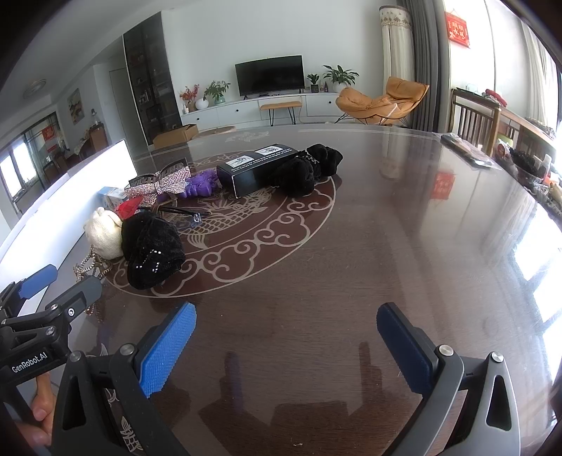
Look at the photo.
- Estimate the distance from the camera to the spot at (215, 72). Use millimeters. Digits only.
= 2291
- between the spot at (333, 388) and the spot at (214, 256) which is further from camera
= spot at (214, 256)
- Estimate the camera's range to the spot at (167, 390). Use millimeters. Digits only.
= 116
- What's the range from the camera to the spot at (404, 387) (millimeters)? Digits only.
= 104
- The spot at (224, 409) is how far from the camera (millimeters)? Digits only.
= 109
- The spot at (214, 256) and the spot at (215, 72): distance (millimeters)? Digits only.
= 3335
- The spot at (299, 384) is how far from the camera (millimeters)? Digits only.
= 120
